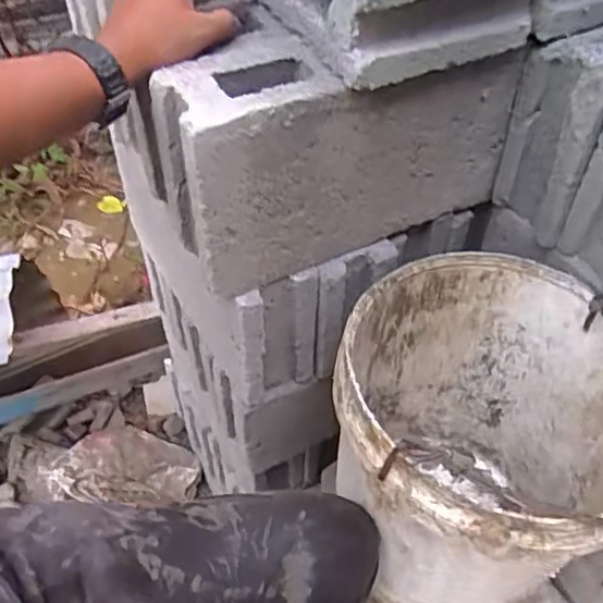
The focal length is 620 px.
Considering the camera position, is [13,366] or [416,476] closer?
[416,476]

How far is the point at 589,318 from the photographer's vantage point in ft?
2.090

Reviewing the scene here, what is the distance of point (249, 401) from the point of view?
2.448 ft

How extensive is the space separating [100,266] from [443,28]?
4.044 feet

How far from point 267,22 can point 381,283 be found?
0.263 m

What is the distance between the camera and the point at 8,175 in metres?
1.705

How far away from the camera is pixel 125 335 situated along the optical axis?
1.287 m

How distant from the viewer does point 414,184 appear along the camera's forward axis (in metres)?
0.643

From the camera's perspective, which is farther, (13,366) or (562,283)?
(13,366)

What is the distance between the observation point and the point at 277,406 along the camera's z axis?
2.610 feet

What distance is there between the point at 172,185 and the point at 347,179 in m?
0.167

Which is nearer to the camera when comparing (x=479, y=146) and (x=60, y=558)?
(x=60, y=558)

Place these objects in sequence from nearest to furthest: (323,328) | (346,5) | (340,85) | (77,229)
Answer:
1. (346,5)
2. (340,85)
3. (323,328)
4. (77,229)

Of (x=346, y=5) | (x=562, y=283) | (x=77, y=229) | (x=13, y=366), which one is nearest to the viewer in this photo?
(x=346, y=5)

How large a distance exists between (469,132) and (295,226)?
0.654 feet

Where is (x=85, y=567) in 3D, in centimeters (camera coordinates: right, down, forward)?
(-17.7, 21.8, 48.7)

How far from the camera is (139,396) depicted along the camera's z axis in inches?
63.08

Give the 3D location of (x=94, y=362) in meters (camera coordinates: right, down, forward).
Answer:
(-0.462, 0.138, 1.358)

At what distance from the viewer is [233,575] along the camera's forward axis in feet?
1.691

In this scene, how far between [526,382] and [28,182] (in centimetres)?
141.4

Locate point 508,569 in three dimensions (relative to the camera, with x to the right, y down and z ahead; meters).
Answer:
(0.190, 0.245, 0.551)

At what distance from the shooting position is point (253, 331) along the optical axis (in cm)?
65.6

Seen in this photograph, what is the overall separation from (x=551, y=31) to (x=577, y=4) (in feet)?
0.136
